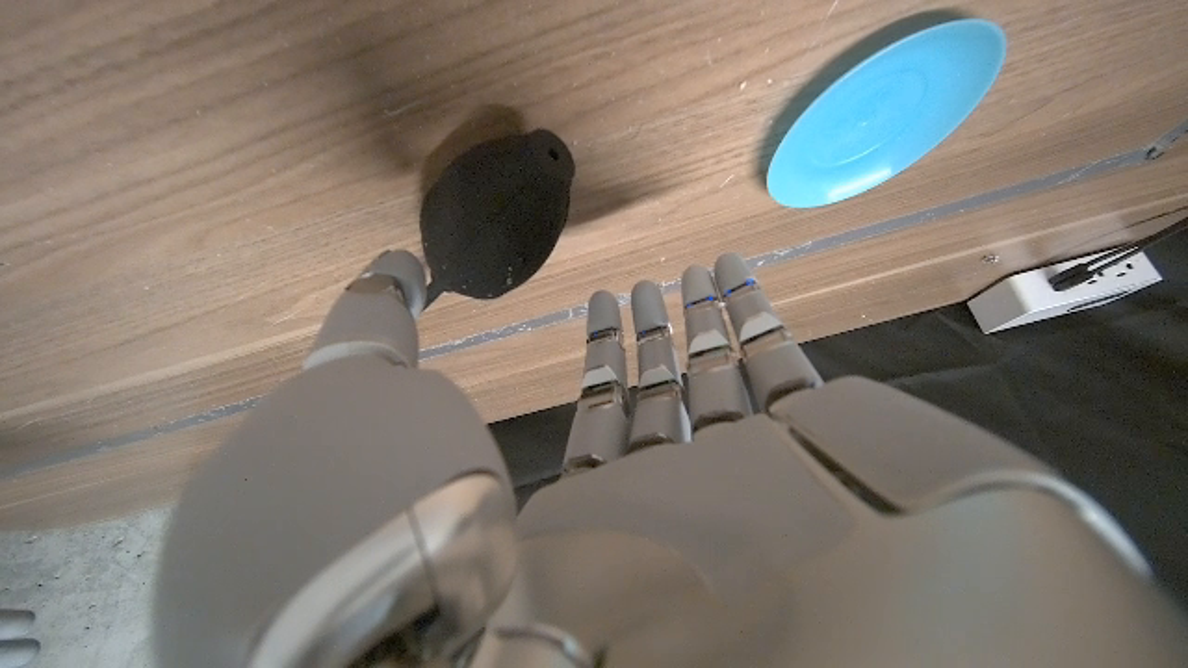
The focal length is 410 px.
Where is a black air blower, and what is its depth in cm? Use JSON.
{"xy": [492, 214], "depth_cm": 14.6}
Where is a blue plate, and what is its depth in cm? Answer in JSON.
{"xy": [888, 112], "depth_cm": 19.6}
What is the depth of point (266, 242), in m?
0.190
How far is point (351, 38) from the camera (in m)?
0.124
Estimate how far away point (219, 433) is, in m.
0.394
